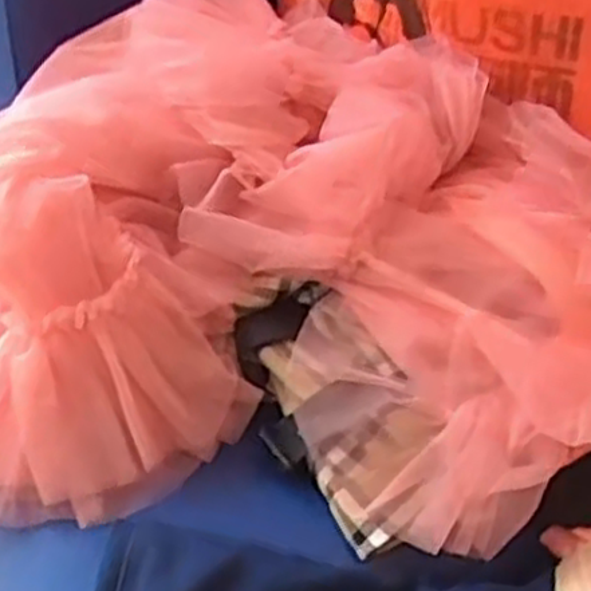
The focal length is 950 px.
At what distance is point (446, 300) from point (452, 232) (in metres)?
0.045

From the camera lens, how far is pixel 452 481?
0.517 meters

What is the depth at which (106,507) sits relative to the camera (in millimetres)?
521

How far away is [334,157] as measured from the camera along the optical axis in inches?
21.53

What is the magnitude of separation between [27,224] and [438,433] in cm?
25.4

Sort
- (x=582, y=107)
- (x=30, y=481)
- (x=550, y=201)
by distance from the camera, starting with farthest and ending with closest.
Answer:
(x=582, y=107) > (x=550, y=201) > (x=30, y=481)

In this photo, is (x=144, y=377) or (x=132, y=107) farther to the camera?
(x=132, y=107)

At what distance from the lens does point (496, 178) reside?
60.3cm

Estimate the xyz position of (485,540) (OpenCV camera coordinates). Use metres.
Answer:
(0.103, 0.133, 0.512)

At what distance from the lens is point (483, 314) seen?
52.4cm

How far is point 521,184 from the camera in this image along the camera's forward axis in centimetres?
56.5

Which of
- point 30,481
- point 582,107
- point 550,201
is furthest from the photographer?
point 582,107

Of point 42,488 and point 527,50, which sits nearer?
point 42,488

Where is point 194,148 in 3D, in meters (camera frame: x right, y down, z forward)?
(-0.062, -0.091, 0.584)

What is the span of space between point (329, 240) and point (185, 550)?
0.628ft

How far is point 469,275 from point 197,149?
0.182 metres

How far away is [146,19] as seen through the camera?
2.094 ft

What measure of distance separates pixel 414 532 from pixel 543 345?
0.126 m

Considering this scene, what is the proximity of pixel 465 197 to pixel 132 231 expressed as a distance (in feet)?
0.682

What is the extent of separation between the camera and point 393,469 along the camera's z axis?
1.728 feet

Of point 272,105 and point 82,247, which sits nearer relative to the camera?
point 82,247

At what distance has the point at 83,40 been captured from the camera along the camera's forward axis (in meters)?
0.725

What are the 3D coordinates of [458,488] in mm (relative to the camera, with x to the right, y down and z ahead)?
(89, 106, 516)
